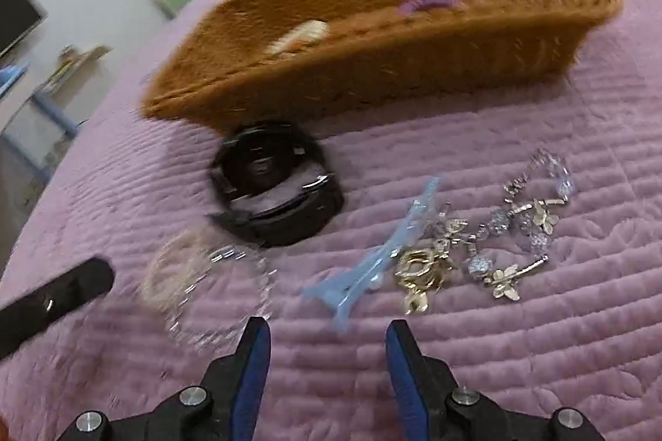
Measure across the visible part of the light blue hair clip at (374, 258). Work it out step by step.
Physical size ≈ 6.5 cm
Edges: (327, 306), (435, 198)
Apparent size = √((435 − 327)² + (306 − 198)²) = 153 px
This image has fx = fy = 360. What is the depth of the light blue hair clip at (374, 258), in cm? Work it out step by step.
Distance from the camera = focal length × physical size ÷ apparent size = 360 × 6.5 ÷ 153 = 15.3 cm
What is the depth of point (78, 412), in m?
0.165
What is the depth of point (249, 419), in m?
0.083
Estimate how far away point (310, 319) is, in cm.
14.4
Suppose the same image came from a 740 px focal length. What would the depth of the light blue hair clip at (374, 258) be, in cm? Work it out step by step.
Distance from the camera = focal length × physical size ÷ apparent size = 740 × 6.5 ÷ 153 = 31.4 cm
